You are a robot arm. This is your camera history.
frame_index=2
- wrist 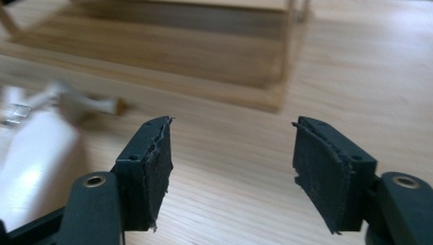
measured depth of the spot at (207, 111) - 25.3 centimetres
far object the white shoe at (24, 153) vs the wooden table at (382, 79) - the wooden table
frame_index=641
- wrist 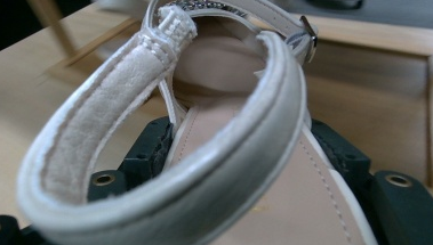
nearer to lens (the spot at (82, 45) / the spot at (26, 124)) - the spot at (26, 124)
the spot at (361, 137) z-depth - 22.2 centimetres
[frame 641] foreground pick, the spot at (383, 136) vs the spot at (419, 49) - the spot at (383, 136)
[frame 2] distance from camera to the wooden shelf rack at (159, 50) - 33.5 centimetres
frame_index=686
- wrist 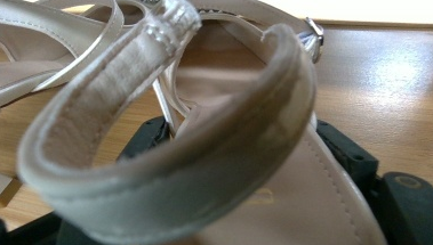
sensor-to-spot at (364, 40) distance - 20.4 centimetres
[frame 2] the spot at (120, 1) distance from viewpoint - 47.0 centimetres
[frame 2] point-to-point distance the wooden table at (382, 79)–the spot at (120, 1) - 45.7 centimetres
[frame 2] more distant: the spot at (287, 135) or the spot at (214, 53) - the spot at (214, 53)
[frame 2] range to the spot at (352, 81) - 26.1 centimetres
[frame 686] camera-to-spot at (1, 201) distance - 12.8 centimetres
